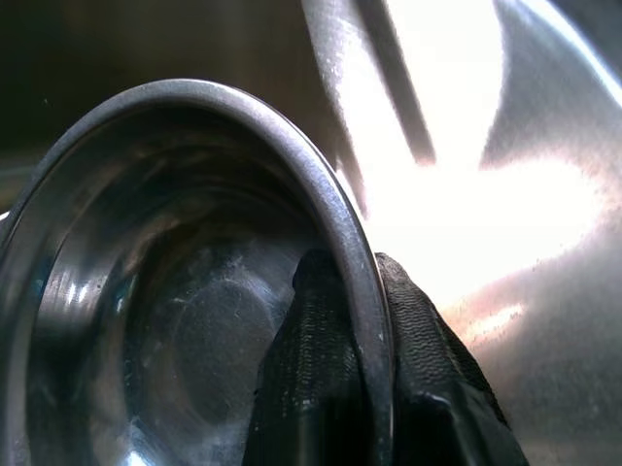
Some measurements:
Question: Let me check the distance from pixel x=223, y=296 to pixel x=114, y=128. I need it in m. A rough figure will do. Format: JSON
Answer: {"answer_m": 0.06}

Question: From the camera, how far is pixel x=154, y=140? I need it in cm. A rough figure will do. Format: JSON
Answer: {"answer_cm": 11}

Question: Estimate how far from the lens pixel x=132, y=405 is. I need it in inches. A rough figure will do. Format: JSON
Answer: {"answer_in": 5}

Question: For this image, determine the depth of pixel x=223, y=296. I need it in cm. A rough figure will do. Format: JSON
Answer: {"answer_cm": 13}

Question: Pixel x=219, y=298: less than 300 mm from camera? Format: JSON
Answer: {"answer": true}

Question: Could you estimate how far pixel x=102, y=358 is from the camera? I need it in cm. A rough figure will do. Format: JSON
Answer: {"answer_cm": 14}

